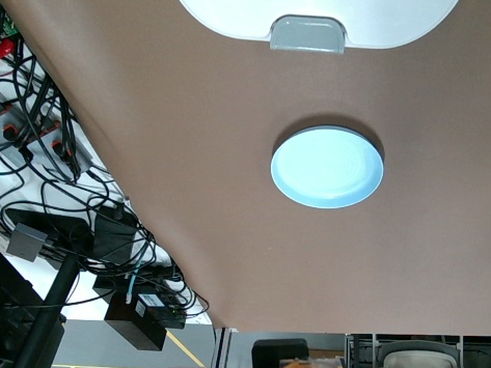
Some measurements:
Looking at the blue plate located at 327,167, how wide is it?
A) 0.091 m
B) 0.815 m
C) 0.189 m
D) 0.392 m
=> C
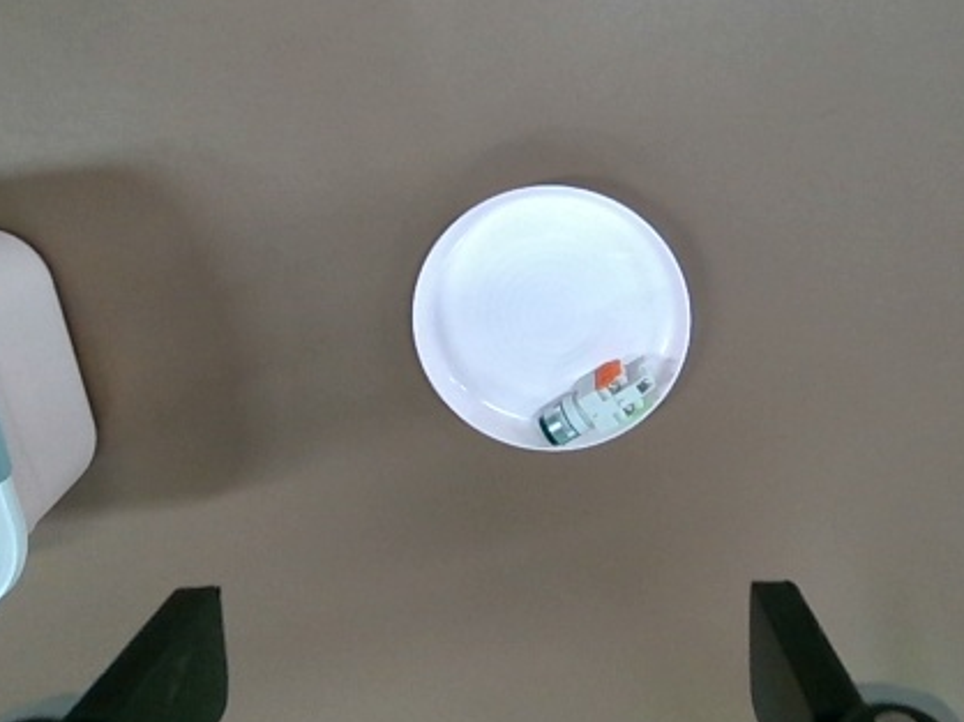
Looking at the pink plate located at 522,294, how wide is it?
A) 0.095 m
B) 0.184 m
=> B
